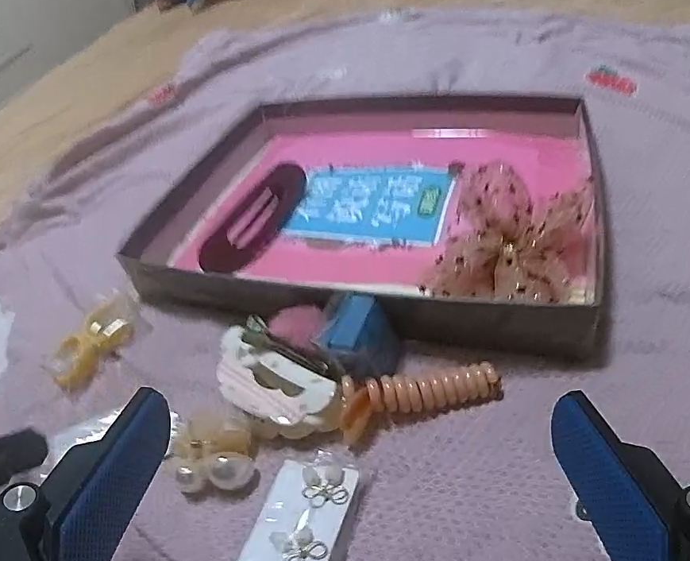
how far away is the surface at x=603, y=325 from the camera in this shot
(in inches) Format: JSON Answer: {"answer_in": 9.1}
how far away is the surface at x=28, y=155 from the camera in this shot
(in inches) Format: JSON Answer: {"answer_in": 27.6}
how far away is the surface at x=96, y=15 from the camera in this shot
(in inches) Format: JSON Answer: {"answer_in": 89.2}
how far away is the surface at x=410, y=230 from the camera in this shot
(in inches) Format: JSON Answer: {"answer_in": 12.6}
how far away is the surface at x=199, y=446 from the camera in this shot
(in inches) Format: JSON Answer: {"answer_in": 8.7}
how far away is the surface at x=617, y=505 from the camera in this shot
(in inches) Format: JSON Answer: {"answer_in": 2.9}
